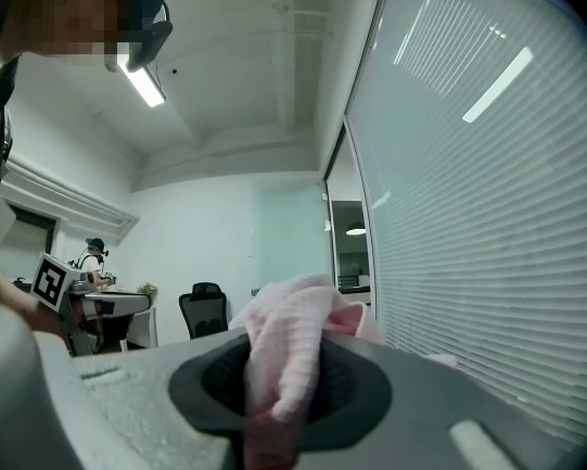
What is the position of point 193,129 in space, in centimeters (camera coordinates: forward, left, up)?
(211.5, 155.4, 170.9)

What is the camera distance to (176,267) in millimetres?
1852

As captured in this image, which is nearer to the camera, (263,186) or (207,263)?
(207,263)

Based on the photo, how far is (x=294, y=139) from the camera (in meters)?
2.421

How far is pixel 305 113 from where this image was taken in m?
2.353

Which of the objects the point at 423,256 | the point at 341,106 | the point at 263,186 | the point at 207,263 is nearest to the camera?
the point at 423,256

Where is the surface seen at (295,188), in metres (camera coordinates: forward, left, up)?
(2.083, -0.031, 0.603)

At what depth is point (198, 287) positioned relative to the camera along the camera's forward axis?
1478mm

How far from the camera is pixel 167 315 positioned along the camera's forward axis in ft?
5.589

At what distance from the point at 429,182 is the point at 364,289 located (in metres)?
1.889

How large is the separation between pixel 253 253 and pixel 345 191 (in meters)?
1.550

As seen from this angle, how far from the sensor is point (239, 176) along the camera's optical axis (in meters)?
2.140

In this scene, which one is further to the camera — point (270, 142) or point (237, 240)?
point (270, 142)

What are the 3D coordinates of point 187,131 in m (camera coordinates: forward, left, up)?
(2.027, 1.607, 1.626)

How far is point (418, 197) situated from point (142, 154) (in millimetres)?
4066

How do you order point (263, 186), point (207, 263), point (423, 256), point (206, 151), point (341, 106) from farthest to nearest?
point (206, 151) > point (263, 186) > point (207, 263) > point (341, 106) > point (423, 256)

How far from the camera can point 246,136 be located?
2421 millimetres

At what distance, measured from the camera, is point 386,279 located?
0.766 metres

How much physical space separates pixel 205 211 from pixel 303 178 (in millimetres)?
1375

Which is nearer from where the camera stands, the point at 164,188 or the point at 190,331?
the point at 190,331

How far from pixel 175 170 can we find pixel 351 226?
116.73 inches

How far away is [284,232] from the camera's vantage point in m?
1.948

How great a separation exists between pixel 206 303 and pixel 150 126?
289.6 centimetres
